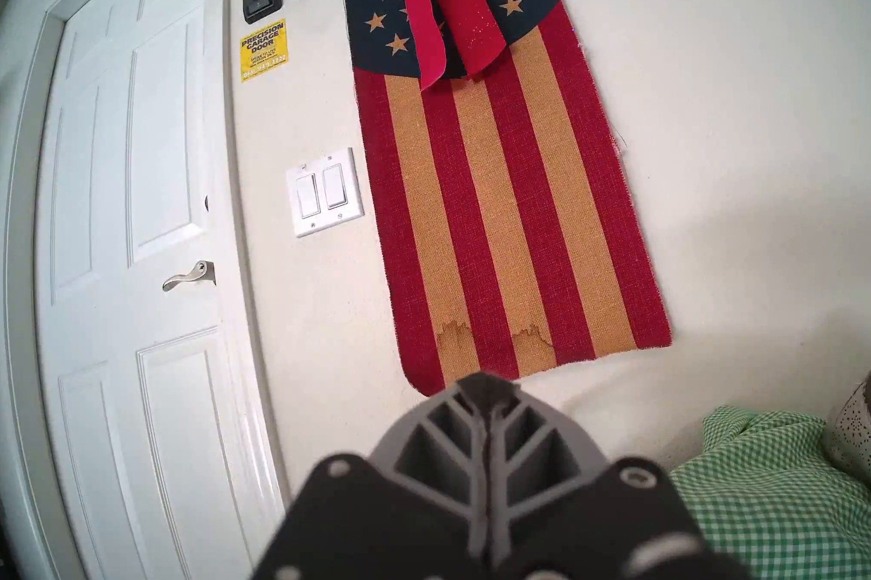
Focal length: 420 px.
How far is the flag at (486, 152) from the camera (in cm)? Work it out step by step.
True span ≈ 34.3 cm
Edge pixels: (369, 179), (608, 126)
Apparent span = √((608 - 369)² + (179 - 126)²) = 245 px
Depth = focal length · true span / apparent span = 420 · 34.3 / 245 = 58.8 cm
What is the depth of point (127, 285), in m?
0.792
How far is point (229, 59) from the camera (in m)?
0.706
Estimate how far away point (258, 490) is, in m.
0.583
